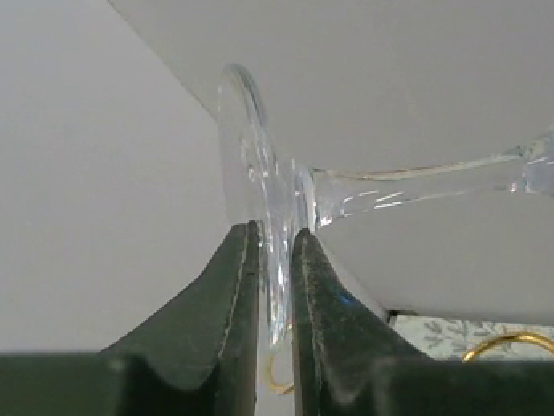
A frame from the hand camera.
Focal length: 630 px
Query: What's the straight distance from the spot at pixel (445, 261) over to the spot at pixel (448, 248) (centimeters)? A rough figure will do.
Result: 2
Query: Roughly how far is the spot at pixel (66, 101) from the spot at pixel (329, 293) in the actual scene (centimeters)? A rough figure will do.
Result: 42
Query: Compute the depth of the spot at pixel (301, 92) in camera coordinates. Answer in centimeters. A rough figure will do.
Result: 51
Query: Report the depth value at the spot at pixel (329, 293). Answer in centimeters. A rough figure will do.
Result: 10
